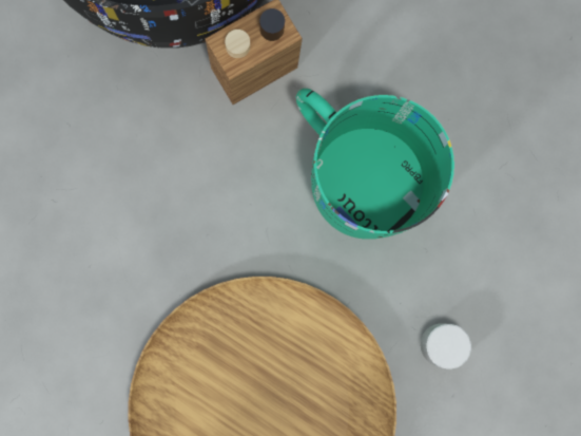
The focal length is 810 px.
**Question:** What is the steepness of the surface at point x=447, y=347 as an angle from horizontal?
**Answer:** About 0 deg.

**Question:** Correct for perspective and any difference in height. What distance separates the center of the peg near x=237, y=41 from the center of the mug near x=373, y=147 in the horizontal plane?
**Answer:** About 13.4 centimetres.

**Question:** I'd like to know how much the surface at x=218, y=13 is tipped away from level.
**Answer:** About 88 deg.

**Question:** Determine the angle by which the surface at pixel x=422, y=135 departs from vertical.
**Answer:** About 2 deg.

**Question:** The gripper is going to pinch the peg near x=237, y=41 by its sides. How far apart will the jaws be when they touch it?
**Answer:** About 1.8 centimetres.

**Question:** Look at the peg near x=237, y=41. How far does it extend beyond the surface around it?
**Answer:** About 1.0 centimetres.

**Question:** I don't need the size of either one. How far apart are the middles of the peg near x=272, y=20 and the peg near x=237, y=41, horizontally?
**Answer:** About 2.7 centimetres.

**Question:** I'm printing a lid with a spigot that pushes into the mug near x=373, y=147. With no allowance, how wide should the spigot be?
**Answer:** About 9.3 centimetres.

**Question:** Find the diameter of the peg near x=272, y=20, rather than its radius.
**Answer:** About 1.8 centimetres.

